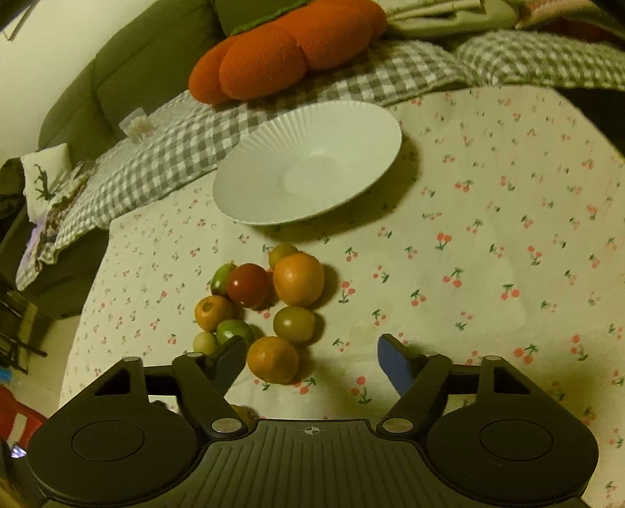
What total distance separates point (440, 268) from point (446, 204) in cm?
6.7

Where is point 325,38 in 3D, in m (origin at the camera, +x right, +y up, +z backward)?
(0.016, 0.312, -0.301)

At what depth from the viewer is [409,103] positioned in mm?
315

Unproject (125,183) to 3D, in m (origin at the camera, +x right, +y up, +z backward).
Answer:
(-0.365, 0.170, -0.465)

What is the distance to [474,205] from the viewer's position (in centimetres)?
22.1

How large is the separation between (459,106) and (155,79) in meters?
0.957

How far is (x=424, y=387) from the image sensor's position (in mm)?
73

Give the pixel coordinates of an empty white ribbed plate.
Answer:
(308, 164)

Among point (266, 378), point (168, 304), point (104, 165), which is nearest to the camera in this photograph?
point (266, 378)

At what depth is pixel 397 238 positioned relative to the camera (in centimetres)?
23.3

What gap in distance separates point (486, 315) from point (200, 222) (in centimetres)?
34.3

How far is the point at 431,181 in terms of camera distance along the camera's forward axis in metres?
0.254

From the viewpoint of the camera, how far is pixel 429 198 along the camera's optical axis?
0.801 ft

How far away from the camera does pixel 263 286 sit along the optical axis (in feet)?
0.784

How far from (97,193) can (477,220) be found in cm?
71.0

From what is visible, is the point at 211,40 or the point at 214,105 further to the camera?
the point at 211,40

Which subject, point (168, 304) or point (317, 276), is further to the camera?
point (168, 304)

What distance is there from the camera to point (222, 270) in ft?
0.854
